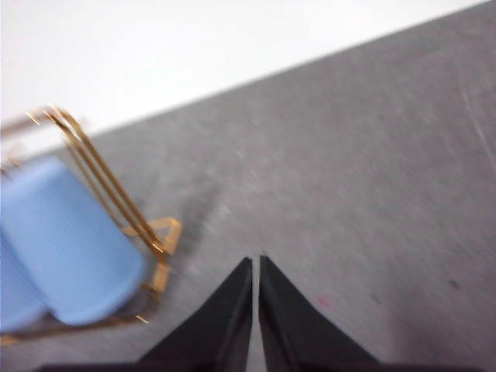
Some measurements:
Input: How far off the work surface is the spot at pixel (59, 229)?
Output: 11 cm.
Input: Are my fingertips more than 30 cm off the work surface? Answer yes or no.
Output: No.
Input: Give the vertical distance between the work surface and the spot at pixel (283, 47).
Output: 4 cm.
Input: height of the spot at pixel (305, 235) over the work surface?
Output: 0 cm.
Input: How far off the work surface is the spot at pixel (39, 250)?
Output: 10 cm.
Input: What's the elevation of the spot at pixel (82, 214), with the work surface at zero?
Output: 11 cm.
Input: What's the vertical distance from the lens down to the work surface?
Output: 22 cm.
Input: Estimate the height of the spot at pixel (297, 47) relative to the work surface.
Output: 3 cm.
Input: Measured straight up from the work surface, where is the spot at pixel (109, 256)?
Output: 7 cm.
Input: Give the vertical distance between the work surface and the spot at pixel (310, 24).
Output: 6 cm.
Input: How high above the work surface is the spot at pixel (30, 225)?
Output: 12 cm.
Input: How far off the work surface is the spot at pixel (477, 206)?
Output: 0 cm.
